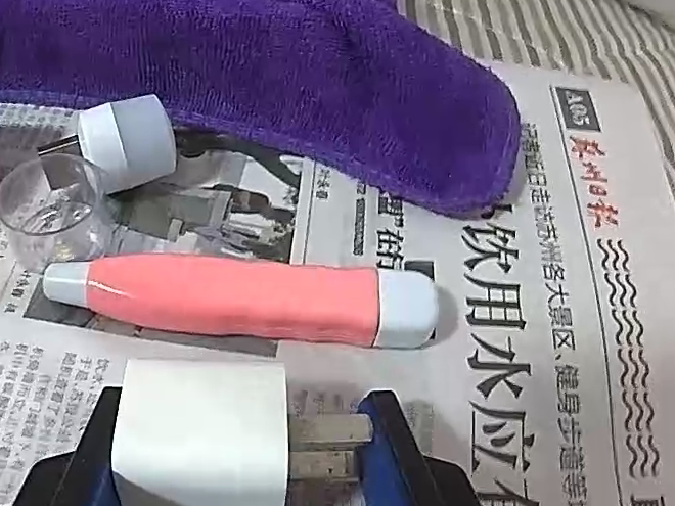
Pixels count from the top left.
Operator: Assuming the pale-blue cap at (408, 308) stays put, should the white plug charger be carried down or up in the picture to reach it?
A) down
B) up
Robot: B
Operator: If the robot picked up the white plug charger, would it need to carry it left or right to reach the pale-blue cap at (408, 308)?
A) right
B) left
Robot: A
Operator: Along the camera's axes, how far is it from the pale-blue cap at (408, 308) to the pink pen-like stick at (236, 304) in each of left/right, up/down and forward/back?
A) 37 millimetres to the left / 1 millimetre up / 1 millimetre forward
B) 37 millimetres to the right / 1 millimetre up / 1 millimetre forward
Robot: A
